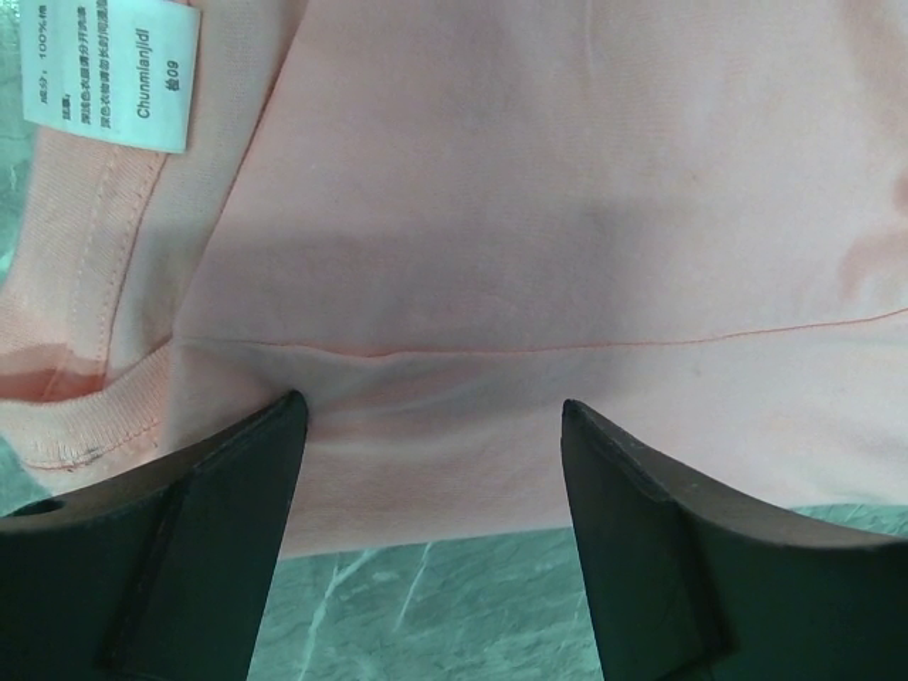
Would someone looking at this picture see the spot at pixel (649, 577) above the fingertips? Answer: no
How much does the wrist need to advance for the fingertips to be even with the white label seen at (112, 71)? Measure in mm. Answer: ~28 millimetres
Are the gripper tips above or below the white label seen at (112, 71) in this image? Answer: below
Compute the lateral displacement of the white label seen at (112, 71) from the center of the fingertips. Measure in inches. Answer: left 2.4 inches
